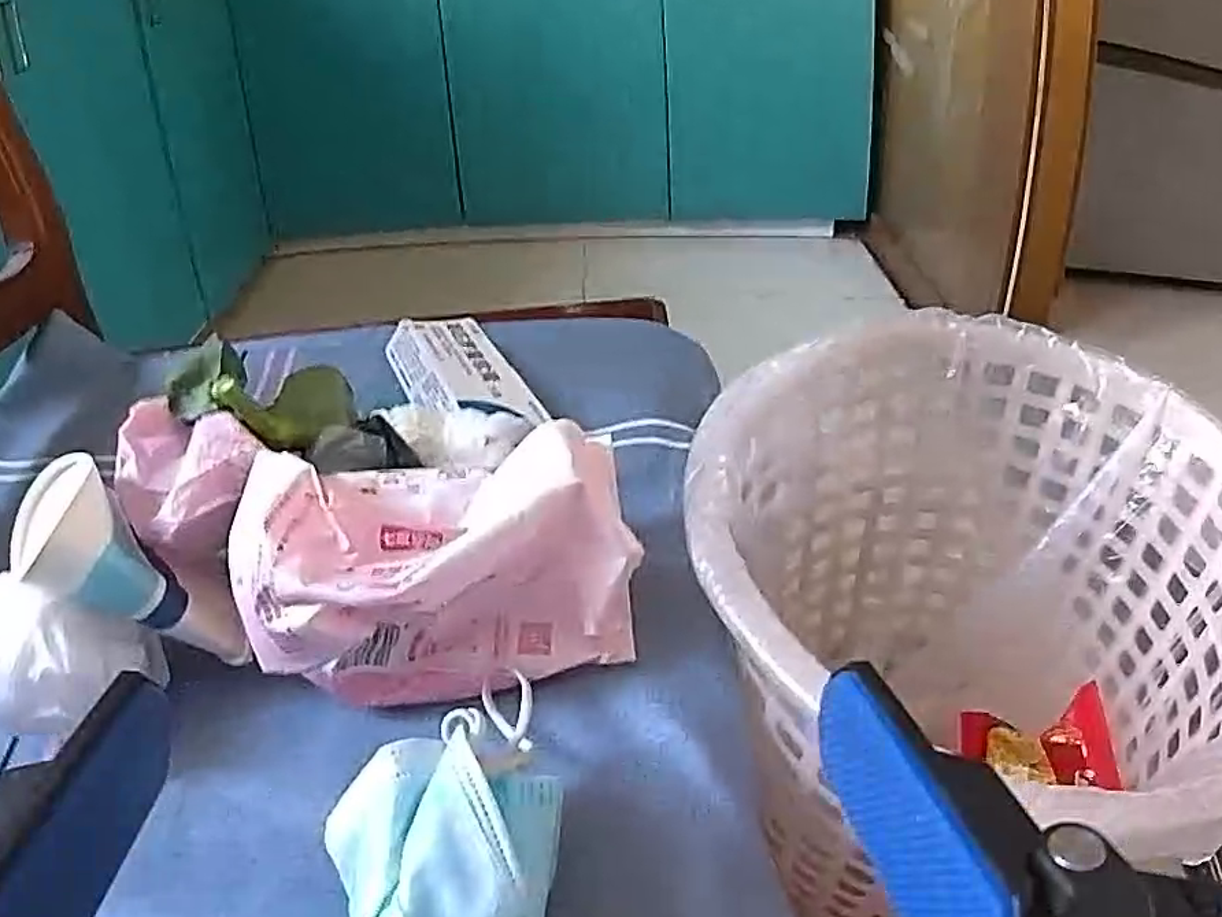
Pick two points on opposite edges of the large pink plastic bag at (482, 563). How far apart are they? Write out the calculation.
Real span ≈ 13.3 cm
Edges: (233, 589), (640, 547)
Apparent span = √((640 - 233)² + (589 - 547)²) = 409 px
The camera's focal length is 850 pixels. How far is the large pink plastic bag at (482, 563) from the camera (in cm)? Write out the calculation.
Depth = focal length · real span / apparent span = 850 · 13.3 / 409 = 27.6 cm
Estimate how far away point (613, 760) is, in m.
0.26
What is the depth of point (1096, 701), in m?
0.34
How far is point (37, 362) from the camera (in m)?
0.49
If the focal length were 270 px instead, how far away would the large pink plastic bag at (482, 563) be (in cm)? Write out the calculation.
Depth = focal length · real span / apparent span = 270 · 13.3 / 409 = 8.8 cm
